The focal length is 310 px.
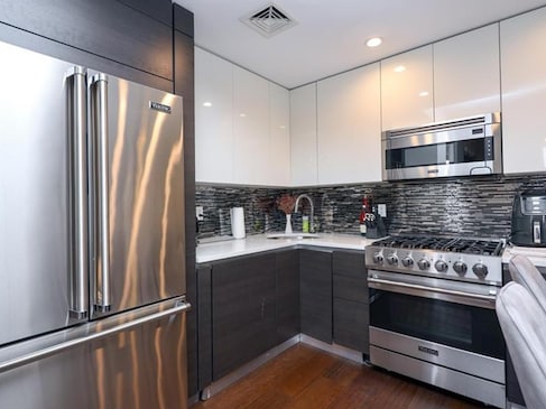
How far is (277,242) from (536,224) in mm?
1669

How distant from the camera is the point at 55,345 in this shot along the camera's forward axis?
1.13m

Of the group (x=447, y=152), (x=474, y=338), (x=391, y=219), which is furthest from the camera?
(x=391, y=219)

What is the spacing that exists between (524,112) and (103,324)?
2578mm

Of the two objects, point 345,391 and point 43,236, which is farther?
point 345,391

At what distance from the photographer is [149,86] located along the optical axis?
153 cm

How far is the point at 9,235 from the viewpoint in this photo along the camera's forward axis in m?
1.04

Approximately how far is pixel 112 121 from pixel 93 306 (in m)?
0.77

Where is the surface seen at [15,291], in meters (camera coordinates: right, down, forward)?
(-0.90, 0.30, 1.05)

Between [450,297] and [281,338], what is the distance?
1212 millimetres

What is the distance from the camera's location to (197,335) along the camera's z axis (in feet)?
5.83

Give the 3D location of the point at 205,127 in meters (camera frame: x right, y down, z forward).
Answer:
(-0.49, -0.56, 2.20)

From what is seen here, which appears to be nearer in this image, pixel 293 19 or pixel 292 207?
pixel 293 19

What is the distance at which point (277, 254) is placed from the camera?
232cm

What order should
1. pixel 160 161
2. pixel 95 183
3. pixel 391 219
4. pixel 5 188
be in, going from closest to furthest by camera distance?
1. pixel 5 188
2. pixel 95 183
3. pixel 160 161
4. pixel 391 219

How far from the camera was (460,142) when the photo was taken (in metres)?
2.10

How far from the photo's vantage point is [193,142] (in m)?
1.76

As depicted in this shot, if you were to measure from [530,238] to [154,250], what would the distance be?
221 cm

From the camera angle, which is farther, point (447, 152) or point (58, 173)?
point (447, 152)

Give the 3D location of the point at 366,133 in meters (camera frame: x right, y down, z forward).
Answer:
(0.77, -0.58, 2.55)

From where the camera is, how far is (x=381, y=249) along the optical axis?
6.89ft

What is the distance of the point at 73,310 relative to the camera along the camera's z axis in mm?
1184

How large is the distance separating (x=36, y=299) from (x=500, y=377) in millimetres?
2274
